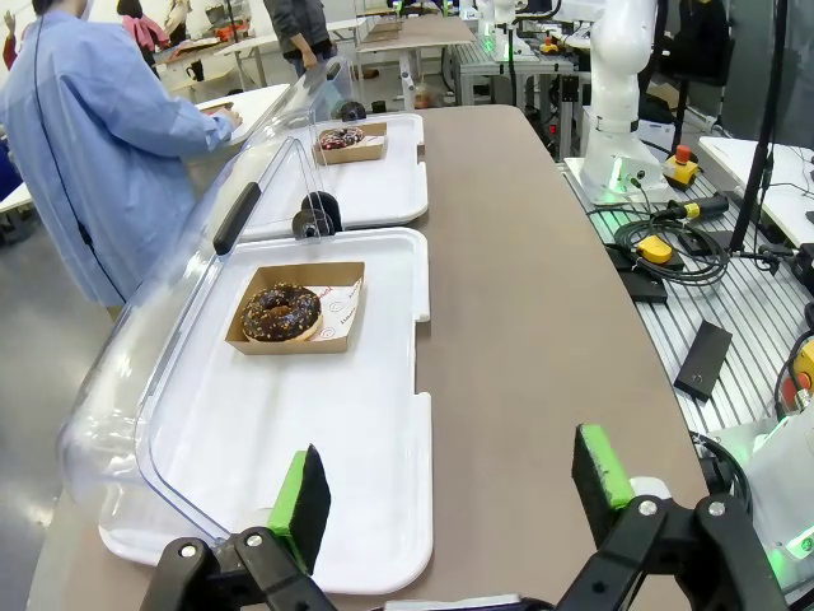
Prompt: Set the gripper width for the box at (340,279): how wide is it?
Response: Probably around 5.7 inches.

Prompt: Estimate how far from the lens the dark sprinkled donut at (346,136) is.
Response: Approximately 34.0 inches.

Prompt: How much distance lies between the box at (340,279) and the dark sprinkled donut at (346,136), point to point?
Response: 16.9 inches

